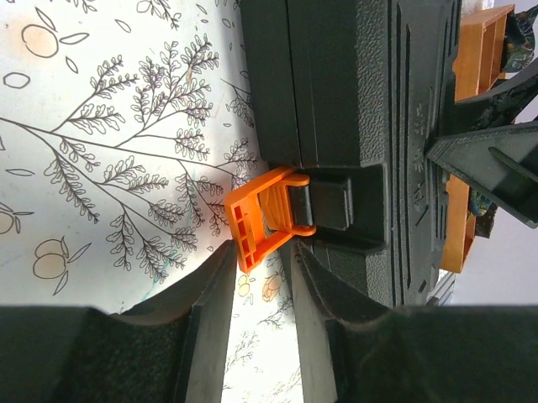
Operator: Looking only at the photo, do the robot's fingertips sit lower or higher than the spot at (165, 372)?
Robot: higher
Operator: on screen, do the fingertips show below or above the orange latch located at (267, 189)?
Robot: below
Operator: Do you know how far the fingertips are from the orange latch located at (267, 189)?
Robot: 30 mm
